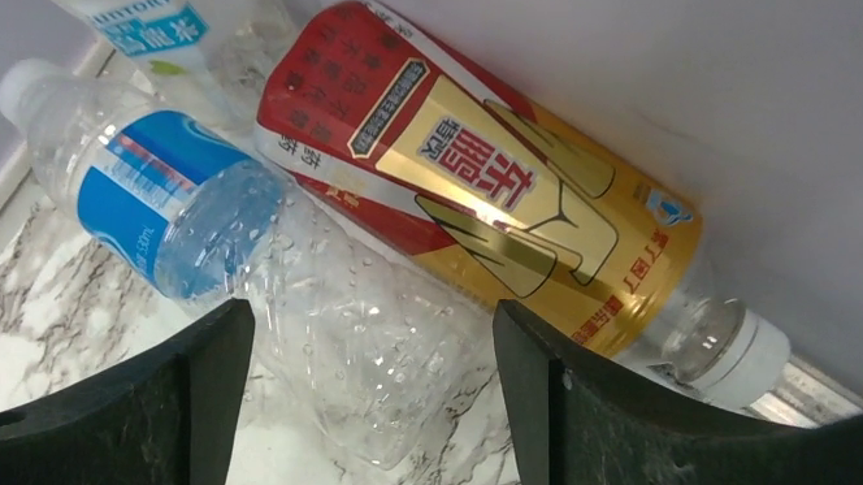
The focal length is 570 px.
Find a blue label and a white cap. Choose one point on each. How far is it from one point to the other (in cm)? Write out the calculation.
Blue label: at (141, 37), depth ≈ 18.1 cm
White cap: at (737, 380), depth ≈ 16.9 cm
Difference across the image ≈ 21.5 cm
Depth difference = 18.1 - 16.9 = 1.2 cm
Distance = sqrt(difference across the image^2 + depth difference^2) = sqrt(21.5^2 + 1.2^2) = 21.5 cm
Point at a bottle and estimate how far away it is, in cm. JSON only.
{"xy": [369, 334], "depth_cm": 23.0}
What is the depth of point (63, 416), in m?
0.075
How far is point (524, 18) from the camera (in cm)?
14.6
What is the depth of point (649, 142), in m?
0.159
